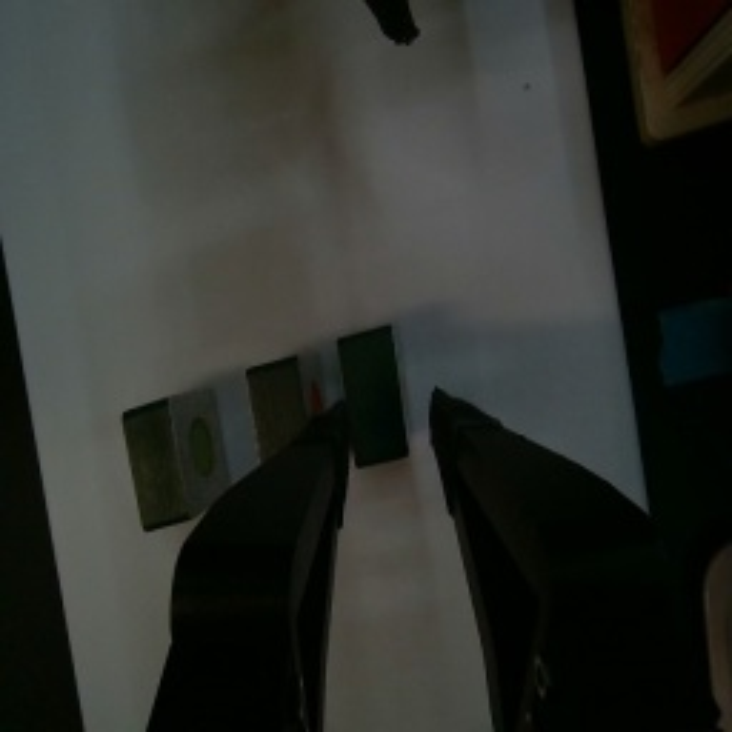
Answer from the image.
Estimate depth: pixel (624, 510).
~3.0 in
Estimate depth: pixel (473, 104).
~7.1 in
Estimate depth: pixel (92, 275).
~7.9 in
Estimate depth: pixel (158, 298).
~7.8 in
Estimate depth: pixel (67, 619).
~8.3 in
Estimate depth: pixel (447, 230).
~7.2 in
